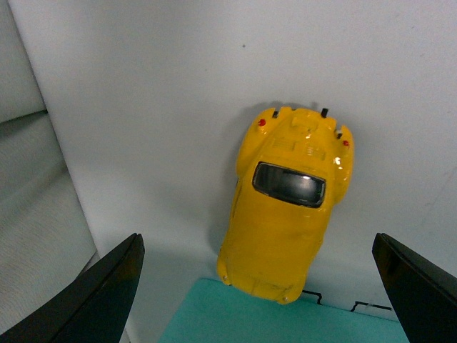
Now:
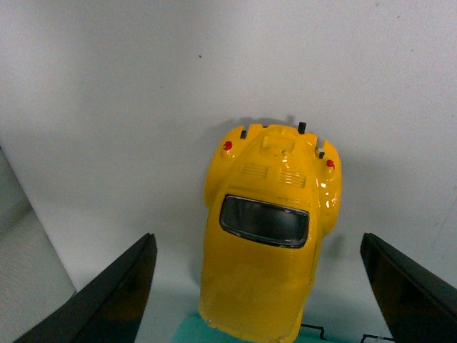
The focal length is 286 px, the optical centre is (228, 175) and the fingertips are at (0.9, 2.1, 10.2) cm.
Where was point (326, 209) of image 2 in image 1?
[339, 180]
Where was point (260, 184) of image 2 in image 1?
[289, 155]
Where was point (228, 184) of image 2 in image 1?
[261, 154]
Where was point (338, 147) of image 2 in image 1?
[353, 131]
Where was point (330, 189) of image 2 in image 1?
[344, 164]
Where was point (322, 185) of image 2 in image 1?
[337, 160]
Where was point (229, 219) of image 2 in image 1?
[260, 181]
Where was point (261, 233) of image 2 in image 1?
[286, 194]
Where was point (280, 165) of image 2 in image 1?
[306, 141]
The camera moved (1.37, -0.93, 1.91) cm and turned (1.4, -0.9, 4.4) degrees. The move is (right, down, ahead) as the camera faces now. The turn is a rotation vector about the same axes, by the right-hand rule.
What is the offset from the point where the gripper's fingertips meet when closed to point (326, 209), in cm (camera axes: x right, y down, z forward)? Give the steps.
Match in image 1: (339, 180)
Lens distortion: small
Corrected for the turn = (339, 180) rotated by (-1.4, 0.9, -4.4) degrees = (345, 178)
Shift in y = 178 - 209 = -31 px
Pixels from centre = 178 - 175 = 3 px
Depth = (focal length * move down - pixels from centre * move ahead) / shift = (286 * (-0.93) - 3 * 1.91) / (-31) = (-265.98 - 5.73) / (-31) = -271.71 / (-31) = 8.8 cm
Right of the camera = (x - centre x) * depth / focal length = (326 - 228) * 8.8 / 286 = 3.0 cm
Down from the camera = (y - centre y) * depth / focal length = (209 - 175) * 8.8 / 286 = 1.0 cm
Offset = (right, down, depth) - fingertips = (3.0, 1.0, 8.8) - (0.9, 2.1, 10.2) = (2.1, -1.1, -1.4) cm
Between the fingers? maybe
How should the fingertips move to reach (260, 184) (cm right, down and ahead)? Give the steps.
Match in image 1: (289, 155)
Lens distortion: small
Corrected for the turn = (289, 155) rotated by (-1.4, 0.9, -4.4) degrees = (292, 157)
Shift in x = 292 - 260 = 32 px
Pixels from centre = 292 - 228 = 64 px
Depth = (focal length * move right - pixels from centre * move ahead) / shift = (286 * 1.37 - 64 * 1.91) / 32 = (391.82 - 122.24) / 32 = 269.58 / 32 = 8.4 cm
Right of the camera = (x - centre x) * depth / focal length = (260 - 228) * 8.4 / 286 = 0.9 cm
Down from the camera = (y - centre y) * depth / focal length = (184 - 175) * 8.4 / 286 = 0.3 cm
Offset = (right, down, depth) - fingertips = (0.9, 0.3, 8.4) - (0.9, 2.1, 10.2) = (0.0, -1.8, -1.8) cm
Between the fingers? no
